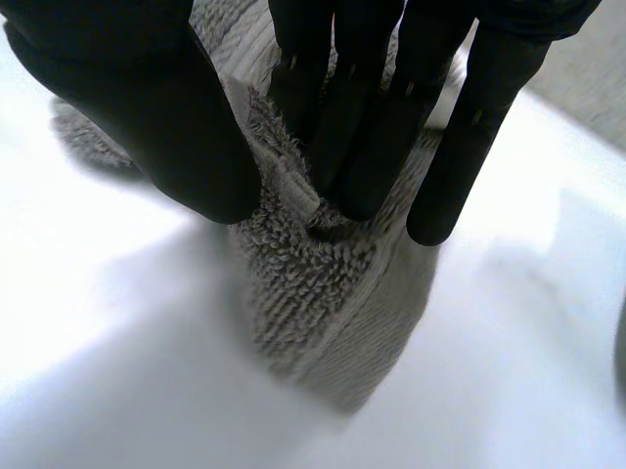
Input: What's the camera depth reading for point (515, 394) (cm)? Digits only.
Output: 15.9
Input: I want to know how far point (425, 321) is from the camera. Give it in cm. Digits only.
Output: 16.4
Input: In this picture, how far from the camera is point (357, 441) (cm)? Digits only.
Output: 13.4
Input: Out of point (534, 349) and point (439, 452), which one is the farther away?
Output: point (534, 349)
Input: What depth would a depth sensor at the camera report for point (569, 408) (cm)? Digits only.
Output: 16.3
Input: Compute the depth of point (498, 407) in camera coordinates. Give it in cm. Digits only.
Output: 15.4
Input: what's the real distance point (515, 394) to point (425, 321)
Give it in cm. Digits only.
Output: 4.7
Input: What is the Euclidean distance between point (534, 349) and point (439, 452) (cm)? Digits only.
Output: 7.0
